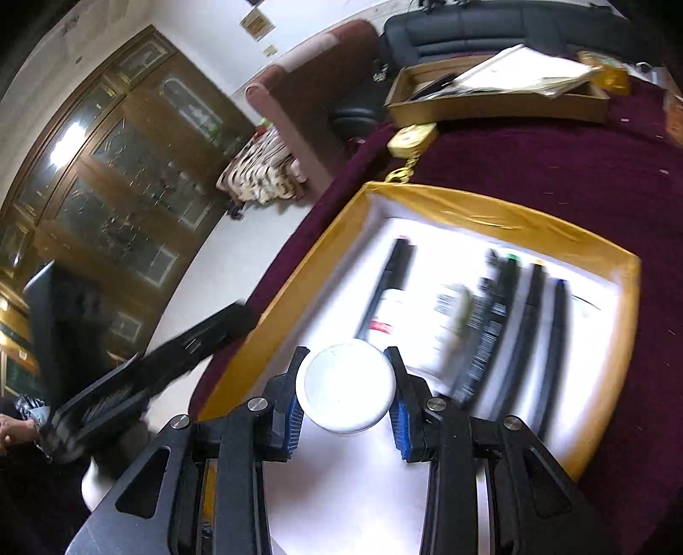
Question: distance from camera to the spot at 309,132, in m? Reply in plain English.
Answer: From the viewpoint of this photo, the spot at 309,132 is 1.116 m away.

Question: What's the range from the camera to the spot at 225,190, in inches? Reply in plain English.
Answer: The spot at 225,190 is at a depth of 83.5 in.

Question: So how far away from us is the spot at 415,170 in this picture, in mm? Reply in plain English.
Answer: Measured from the camera, the spot at 415,170 is 266 mm away.

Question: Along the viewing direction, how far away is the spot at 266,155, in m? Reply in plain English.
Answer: The spot at 266,155 sits 1.352 m from the camera.

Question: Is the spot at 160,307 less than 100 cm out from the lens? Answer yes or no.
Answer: No

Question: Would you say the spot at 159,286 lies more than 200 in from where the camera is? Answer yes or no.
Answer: No

